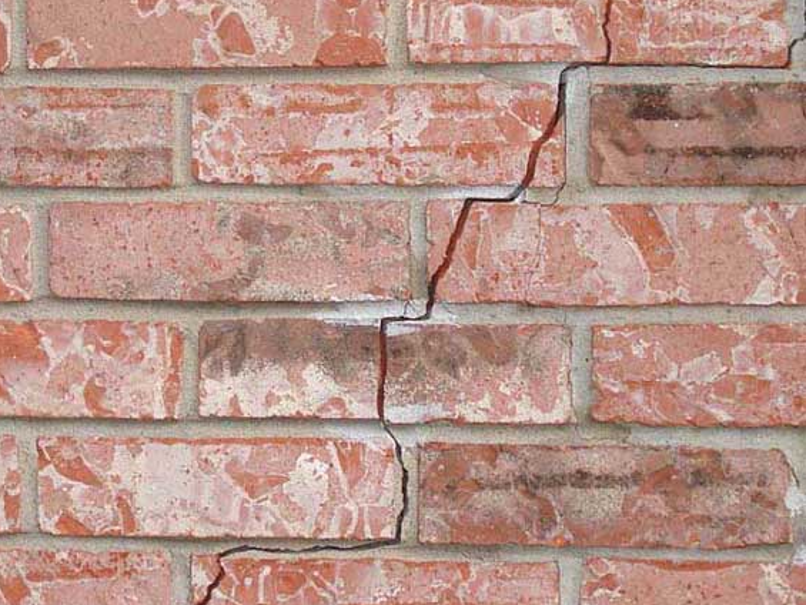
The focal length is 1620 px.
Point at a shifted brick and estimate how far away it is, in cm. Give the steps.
Location: (602, 497)
Edges: (420, 494), (785, 497)
Size in pixels = sqrt((785 - 420)^2 + (497 - 494)^2) = 365 px
Actual size ≈ 19.5 cm
Distance = focal length * actual size / size in pixels = 1620 * 19.5 / 365 = 86.5 cm
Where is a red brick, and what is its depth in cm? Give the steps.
Location: (377, 134)
Edges: (194, 134), (562, 134)
Size in pixels = 562 - 194 = 368 px
Actual size ≈ 19.7 cm
Distance = focal length * actual size / size in pixels = 1620 * 19.7 / 368 = 86.7 cm
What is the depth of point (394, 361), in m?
0.87
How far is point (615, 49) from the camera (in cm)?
86.2
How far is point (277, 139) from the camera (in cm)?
86.8
